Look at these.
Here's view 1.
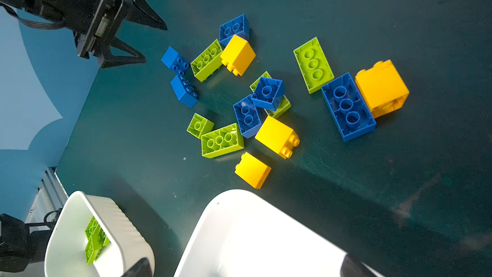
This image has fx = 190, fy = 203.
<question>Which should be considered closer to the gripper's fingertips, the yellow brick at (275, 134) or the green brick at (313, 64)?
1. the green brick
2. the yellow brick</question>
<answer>2.</answer>
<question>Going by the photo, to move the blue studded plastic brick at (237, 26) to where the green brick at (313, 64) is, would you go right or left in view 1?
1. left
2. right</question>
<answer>2.</answer>
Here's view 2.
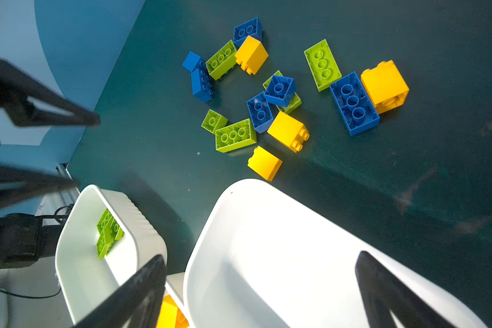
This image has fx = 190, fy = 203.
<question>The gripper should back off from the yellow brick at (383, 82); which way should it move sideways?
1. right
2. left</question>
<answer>2.</answer>
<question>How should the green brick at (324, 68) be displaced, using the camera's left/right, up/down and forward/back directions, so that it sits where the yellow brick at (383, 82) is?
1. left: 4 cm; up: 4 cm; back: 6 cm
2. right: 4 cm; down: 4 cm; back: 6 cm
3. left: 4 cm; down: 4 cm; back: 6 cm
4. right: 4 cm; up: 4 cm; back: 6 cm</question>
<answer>2.</answer>
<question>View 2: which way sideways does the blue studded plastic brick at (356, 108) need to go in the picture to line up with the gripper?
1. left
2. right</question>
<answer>1.</answer>
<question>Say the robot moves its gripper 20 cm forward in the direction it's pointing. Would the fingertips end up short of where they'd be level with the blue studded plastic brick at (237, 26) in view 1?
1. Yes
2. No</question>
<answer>1.</answer>
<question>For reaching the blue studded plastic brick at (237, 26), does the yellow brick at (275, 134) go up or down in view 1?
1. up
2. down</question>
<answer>1.</answer>
